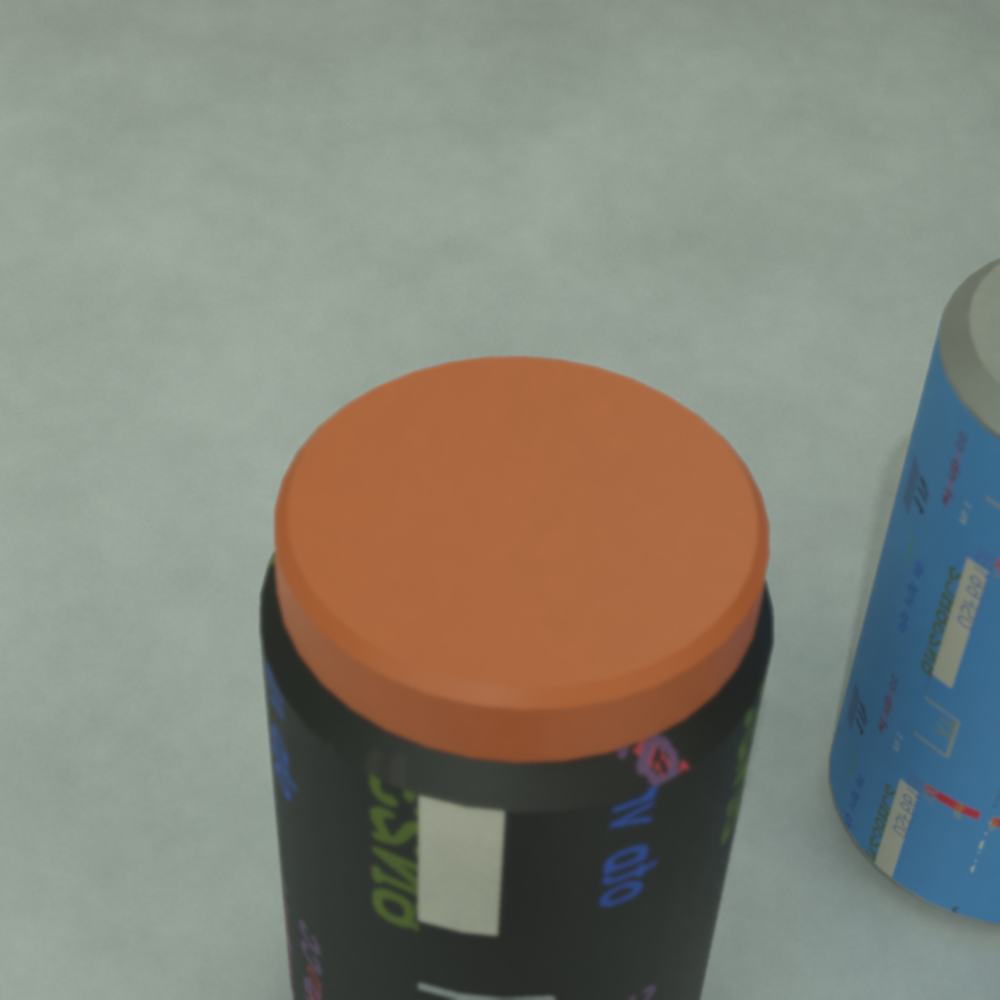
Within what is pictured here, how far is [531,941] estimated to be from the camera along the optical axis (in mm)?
269

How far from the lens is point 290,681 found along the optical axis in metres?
0.260

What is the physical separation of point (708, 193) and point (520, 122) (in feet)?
0.212

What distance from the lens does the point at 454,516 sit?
0.258 meters

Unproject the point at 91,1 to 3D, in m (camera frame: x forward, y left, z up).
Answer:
(0.601, 0.134, 0.163)

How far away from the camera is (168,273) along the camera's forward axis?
0.498 meters

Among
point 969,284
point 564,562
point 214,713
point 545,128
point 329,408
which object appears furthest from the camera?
point 545,128

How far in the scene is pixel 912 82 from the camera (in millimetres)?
581

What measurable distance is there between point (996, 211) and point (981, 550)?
260 mm

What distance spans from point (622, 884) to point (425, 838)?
0.101 ft

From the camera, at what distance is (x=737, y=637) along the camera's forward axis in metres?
0.250

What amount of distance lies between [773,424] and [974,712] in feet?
0.506

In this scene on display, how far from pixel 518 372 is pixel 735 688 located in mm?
59

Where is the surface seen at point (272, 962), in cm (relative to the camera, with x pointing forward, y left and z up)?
(34.7, 4.3, -8.7)

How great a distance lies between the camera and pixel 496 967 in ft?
0.898

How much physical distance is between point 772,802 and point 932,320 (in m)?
0.172

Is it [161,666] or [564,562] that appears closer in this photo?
[564,562]

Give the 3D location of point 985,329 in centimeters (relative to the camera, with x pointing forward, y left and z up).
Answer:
(29.6, -7.8, 2.7)

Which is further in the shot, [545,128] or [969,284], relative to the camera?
[545,128]

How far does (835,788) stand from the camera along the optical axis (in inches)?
14.65

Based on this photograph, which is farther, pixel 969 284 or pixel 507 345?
pixel 507 345

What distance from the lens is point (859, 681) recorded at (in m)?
0.352

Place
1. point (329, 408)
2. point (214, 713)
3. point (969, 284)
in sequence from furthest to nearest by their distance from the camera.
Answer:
point (329, 408) → point (214, 713) → point (969, 284)
